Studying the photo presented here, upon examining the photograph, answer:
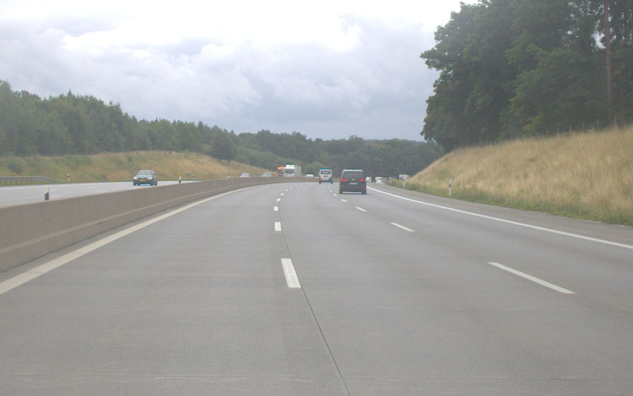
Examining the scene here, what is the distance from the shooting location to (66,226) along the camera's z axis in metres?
25.9

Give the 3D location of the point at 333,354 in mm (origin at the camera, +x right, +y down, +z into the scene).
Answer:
(145, 1299, 11667)

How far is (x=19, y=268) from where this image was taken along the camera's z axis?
67.5 feet

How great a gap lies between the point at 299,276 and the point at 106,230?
12438 millimetres

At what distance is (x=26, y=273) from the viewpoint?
19559 millimetres

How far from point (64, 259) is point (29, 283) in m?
4.60

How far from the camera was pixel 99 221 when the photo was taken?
3090 cm

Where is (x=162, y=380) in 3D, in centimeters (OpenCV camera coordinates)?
(-111, 130, 1000)

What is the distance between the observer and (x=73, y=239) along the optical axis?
86.3 ft

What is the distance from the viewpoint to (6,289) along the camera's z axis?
56.5 feet

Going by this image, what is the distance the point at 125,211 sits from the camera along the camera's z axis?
1422 inches

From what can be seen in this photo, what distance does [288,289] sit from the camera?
17733 mm

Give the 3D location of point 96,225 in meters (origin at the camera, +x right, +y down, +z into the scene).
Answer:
(-4.77, 0.59, 30.11)

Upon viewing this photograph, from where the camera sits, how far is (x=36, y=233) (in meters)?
22.7

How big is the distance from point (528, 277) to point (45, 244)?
8081 mm
